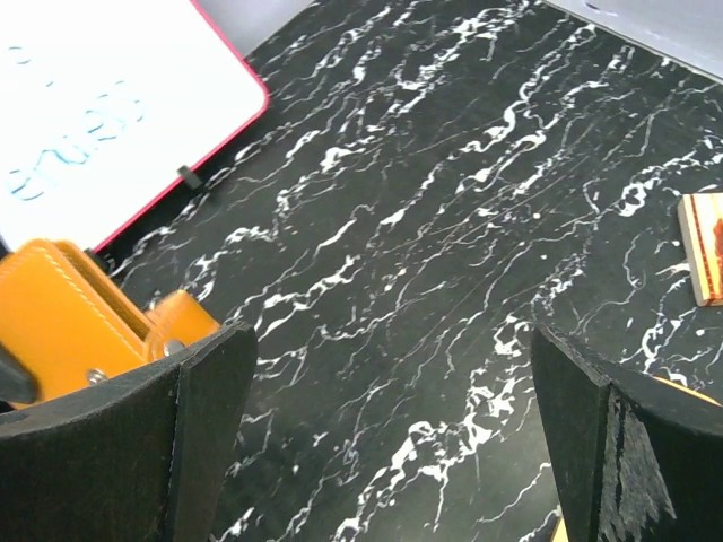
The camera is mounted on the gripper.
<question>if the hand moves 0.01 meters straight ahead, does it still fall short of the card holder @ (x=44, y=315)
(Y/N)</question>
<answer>Y</answer>
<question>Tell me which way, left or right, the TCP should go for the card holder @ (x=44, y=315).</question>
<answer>I'd say left.</answer>
